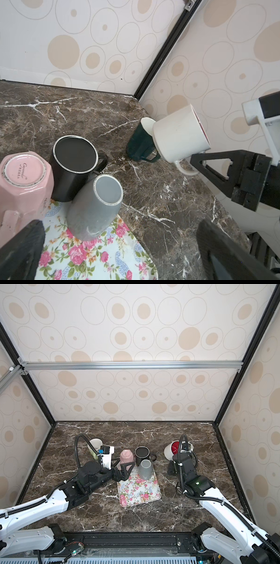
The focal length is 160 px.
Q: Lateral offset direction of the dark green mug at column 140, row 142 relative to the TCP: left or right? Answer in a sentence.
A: In the photo, the dark green mug at column 140, row 142 is found to the right of the gripper.
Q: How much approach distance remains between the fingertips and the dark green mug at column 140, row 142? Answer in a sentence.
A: The axial distance from the jaws to the dark green mug at column 140, row 142 is 32.0 cm.
